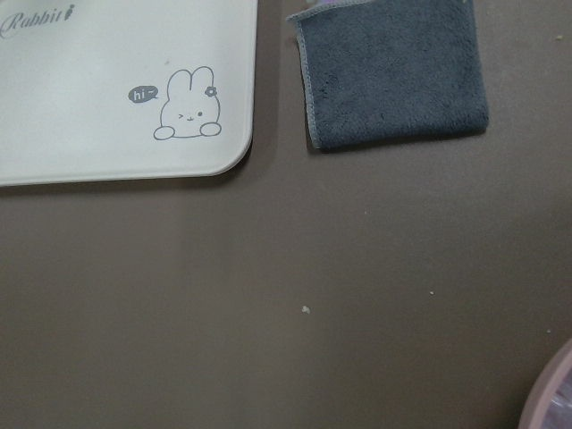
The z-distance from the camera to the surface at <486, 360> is 25.6 cm.
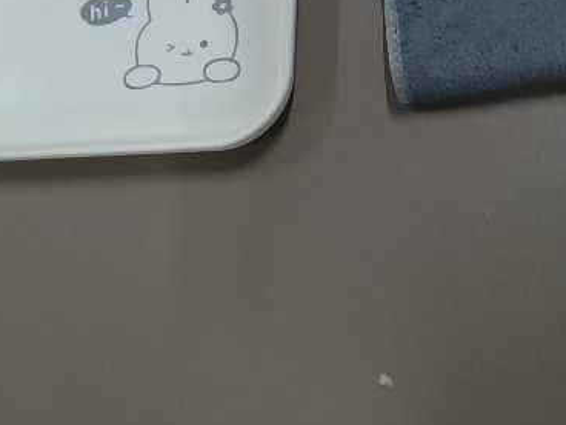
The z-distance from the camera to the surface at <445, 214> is 29.2 cm.
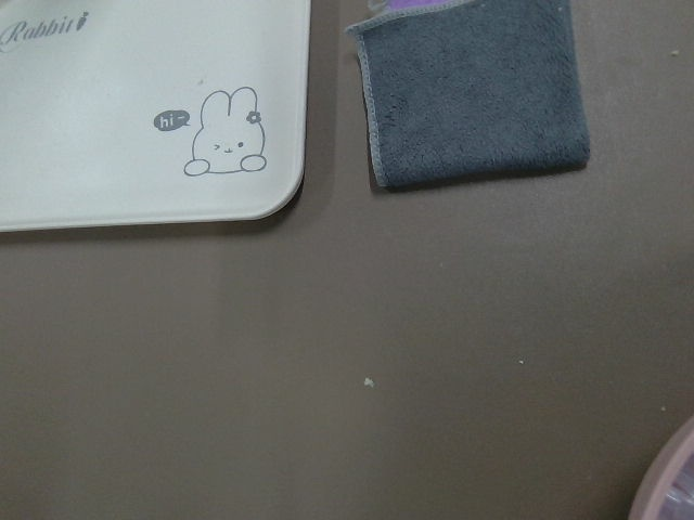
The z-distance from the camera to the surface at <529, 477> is 25.9 cm.
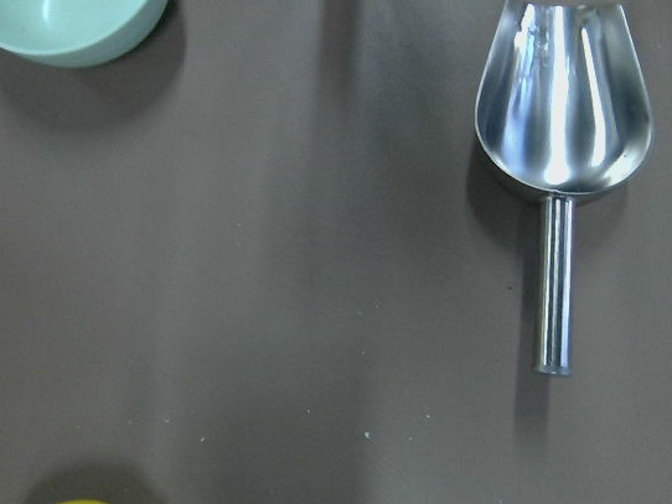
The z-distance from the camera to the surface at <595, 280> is 33.7 cm.
